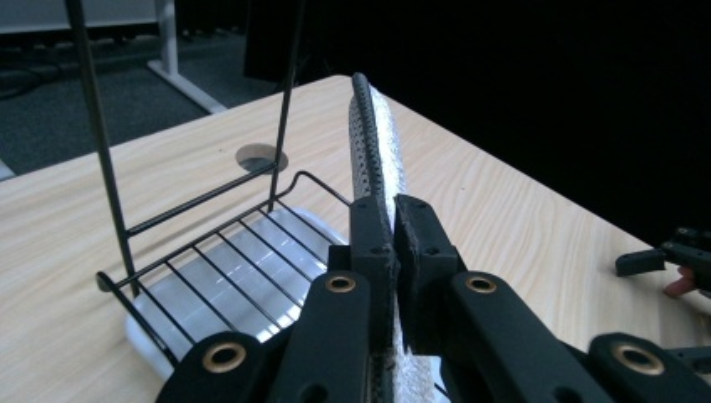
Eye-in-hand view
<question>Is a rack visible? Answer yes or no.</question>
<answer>yes</answer>
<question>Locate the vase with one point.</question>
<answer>No vase in view, so I can't say.</answer>
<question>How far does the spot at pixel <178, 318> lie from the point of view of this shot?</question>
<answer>Estimated at 20.9 centimeters.</answer>
